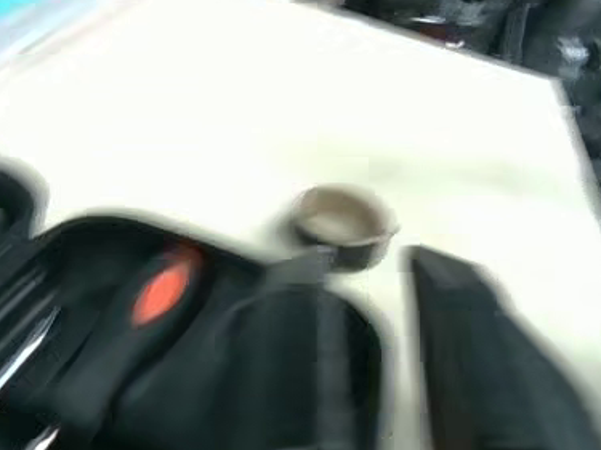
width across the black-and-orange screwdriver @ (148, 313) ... 0.024 m
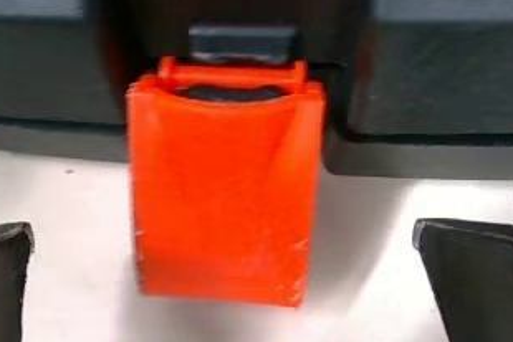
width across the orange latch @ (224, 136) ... 0.027 m
